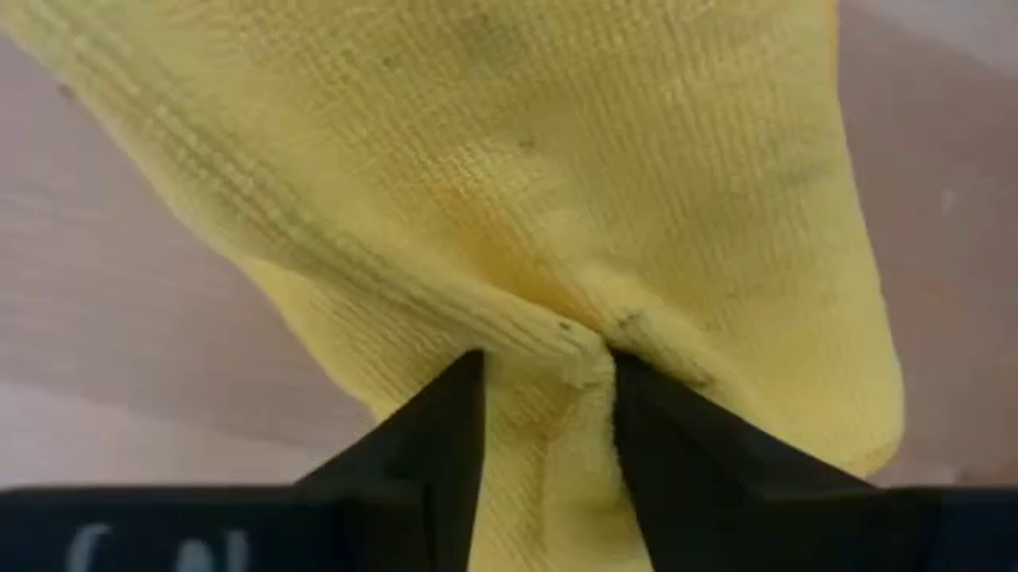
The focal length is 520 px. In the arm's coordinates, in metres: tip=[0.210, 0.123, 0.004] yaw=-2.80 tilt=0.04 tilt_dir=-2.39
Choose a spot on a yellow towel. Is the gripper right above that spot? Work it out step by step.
Yellow towel: at (589, 343)
Spot straight below the gripper: (561, 375)
Offset right in the image ≈ 0.004 m
Offset up in the image ≈ 0.011 m
Image right, in the arm's axes = (cos(yaw), sin(yaw)) = (cos(-2.80), sin(-2.80)) = (-0.942, -0.335)
Image up, in the arm's axes = (-sin(yaw), cos(yaw)) = (0.335, -0.942)
Move = offset right · image right + offset up · image up = 0.004 · (-0.942, -0.335) + 0.011 · (0.335, -0.942) = (0.000, -0.012) m
Target = tip + move = (0.210, 0.123) + (0.000, -0.012) = (0.210, 0.111) m
Distance to move = √(0.000² + (-0.012)²) = 0.012 m
Lined up (within 0.02 m)? 0.012 < 0.02, so yes
